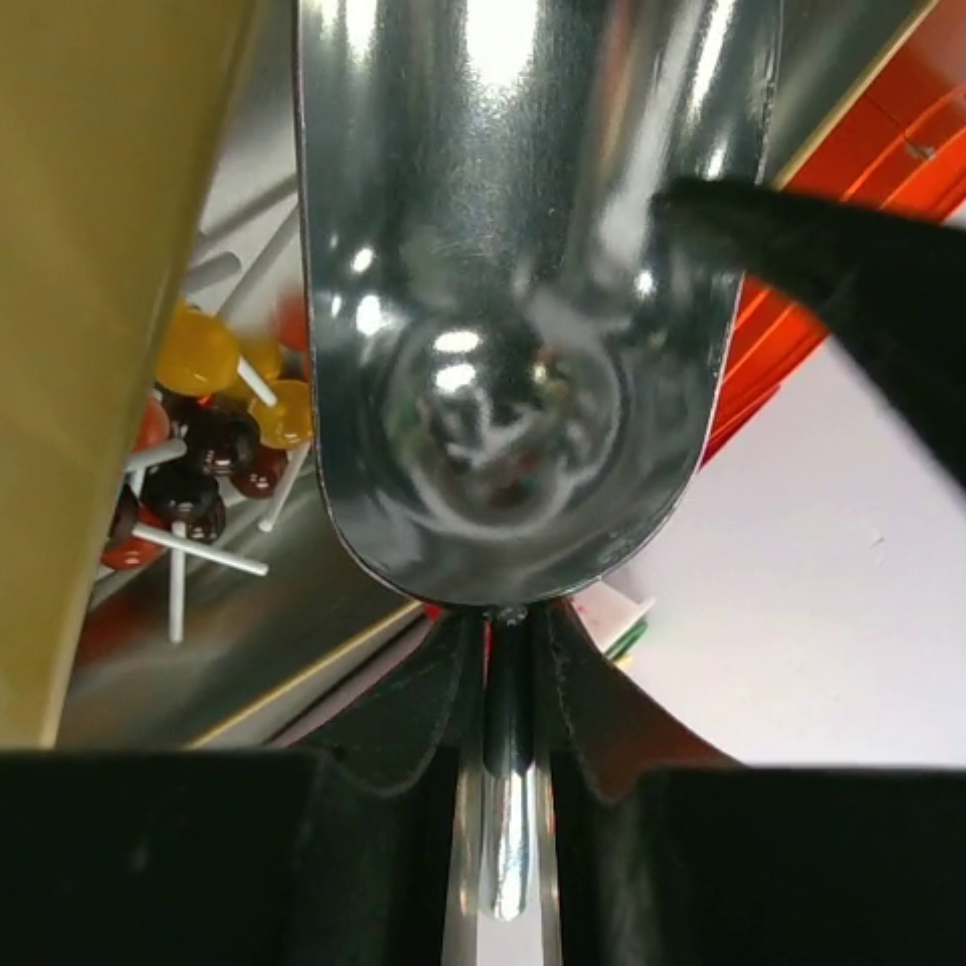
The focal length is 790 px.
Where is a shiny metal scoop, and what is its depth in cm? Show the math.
Location: (518, 347)
Edge pixels: (312, 303), (733, 303)
Apparent size = 733 − 312 = 421 px
Physical size ≈ 5.3 cm
Depth = focal length × physical size ÷ apparent size = 790 × 5.3 ÷ 421 = 9.9 cm
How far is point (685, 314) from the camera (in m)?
0.102
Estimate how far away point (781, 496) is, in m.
0.564
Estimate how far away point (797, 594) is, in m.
0.596
